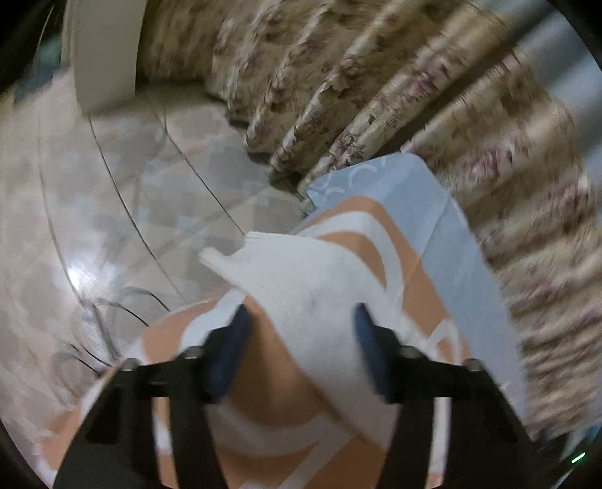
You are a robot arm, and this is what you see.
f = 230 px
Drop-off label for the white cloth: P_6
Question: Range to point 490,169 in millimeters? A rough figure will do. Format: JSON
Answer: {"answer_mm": 379}

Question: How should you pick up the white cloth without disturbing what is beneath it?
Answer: Pinch only a raised fold of the white cloth and lift it slowly, so the patterned fabric beneath isn't gripped too.

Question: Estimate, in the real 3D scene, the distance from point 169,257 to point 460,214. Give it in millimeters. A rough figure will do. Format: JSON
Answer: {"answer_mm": 779}

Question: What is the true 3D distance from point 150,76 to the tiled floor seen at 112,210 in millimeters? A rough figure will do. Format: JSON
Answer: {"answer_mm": 791}

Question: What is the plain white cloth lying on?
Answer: An orange-and-white patterned fabric

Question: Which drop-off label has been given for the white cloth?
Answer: The drop-off label for the white cloth is P_6.

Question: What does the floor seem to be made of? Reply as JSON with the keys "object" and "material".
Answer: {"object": "floor", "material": "glossy tile"}

